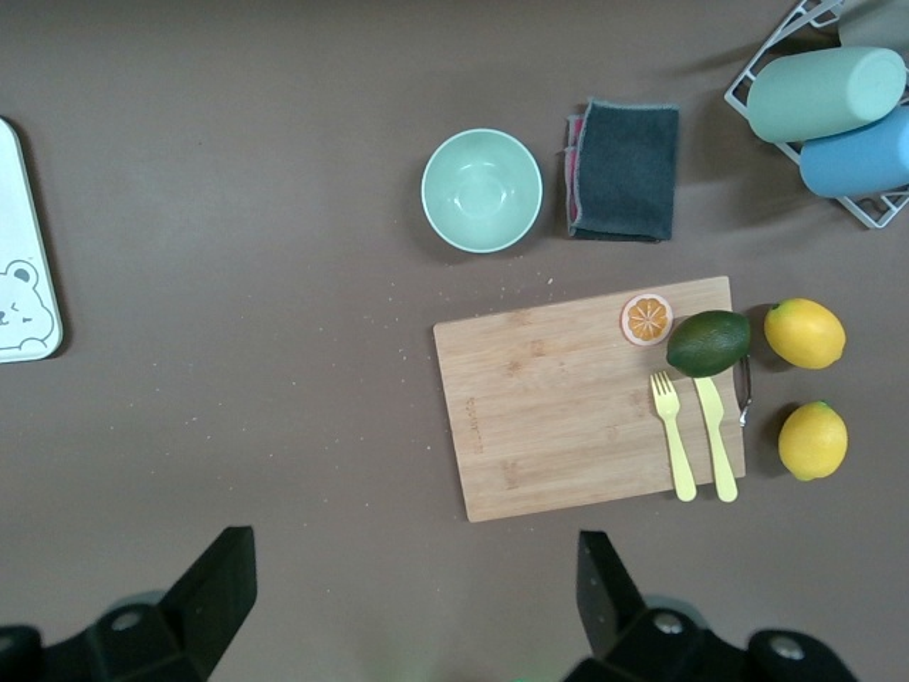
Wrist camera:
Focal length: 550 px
The blue bowl seen at <480, 191> less wide than 20 centimetres?
Answer:
Yes
I'd like the distance from the camera to the cutting board seen at <557, 426>. Use centimeters. Round it. Don't use digits.
Answer:
Sixty-three centimetres
From this vantage point, how far off is the white plate seen at <30, 316>, in centimeters? Round it. Don't use digits.
Answer:
Sixty-two centimetres
